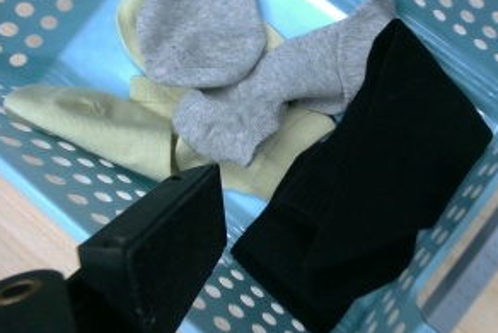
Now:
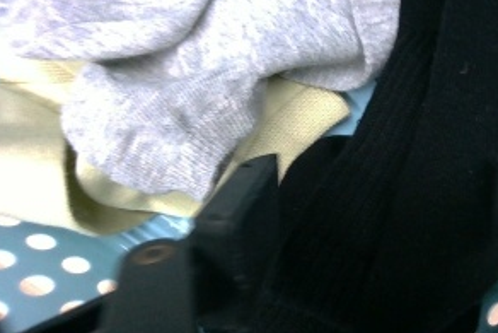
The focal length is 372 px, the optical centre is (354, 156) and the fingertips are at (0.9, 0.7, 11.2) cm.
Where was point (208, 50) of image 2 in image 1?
[255, 85]
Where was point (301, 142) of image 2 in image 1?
[305, 143]
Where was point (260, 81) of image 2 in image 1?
[283, 102]
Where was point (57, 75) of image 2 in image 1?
[163, 99]
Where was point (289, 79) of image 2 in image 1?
[300, 106]
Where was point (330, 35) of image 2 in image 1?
[325, 80]
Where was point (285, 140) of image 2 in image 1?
[295, 142]
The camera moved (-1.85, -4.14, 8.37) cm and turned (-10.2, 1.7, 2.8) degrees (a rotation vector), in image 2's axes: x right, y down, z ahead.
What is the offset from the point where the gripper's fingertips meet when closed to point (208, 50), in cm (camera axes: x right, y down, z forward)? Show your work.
In image 1: (255, 85)
Lens distortion: small
Corrected for the turn = (255, 85) rotated by (10.2, -1.7, -2.8) degrees = (232, 18)
Parallax in y = 18 − 50 = -32 px
Pixels from centre = 18 − 156 = -138 px
Depth = (focal length × move down − pixels from centre × move ahead) ÷ parallax = (372 × (-4.14) − (-138) × 8.37) ÷ (-32) = (-1540.08 − (-1155.06)) ÷ (-32) = -385.02 ÷ (-32) = 12.0 cm
Right of the camera = (x − centre x) × depth ÷ focal length = (208 − 354) × 12.0 ÷ 372 = -4.7 cm
Down from the camera = (y − centre y) × depth ÷ focal length = (50 − 156) × 12.0 ÷ 372 = -3.4 cm
From the fingertips = (right, down, depth) − fingertips = (-4.7, -3.4, 12.0) − (0.9, 0.7, 11.2) = (-5.6, -4.1, 0.8) cm
Between the fingers? no
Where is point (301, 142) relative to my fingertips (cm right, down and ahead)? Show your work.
In image 1: (305, 143)
Lens distortion: small
Corrected for the turn = (305, 143) rotated by (10.2, -1.7, -2.8) degrees = (290, 78)
Parallax in y = 78 − 142 = -64 px
Pixels from centre = 78 − 156 = -78 px
Depth = (focal length × move down − pixels from centre × move ahead) ÷ parallax = (372 × (-4.14) − (-78) × 8.37) ÷ (-64) = (-1540.08 − (-652.86)) ÷ (-64) = -887.22 ÷ (-64) = 13.9 cm
Right of the camera = (x − centre x) × depth ÷ focal length = (301 − 354) × 13.9 ÷ 372 = -2.0 cm
Down from the camera = (y − centre y) × depth ÷ focal length = (142 − 156) × 13.9 ÷ 372 = -0.5 cm
From the fingertips = (right, down, depth) − fingertips = (-2.0, -0.5, 13.9) − (0.9, 0.7, 11.2) = (-2.9, -1.2, 2.7) cm
Between the fingers? no
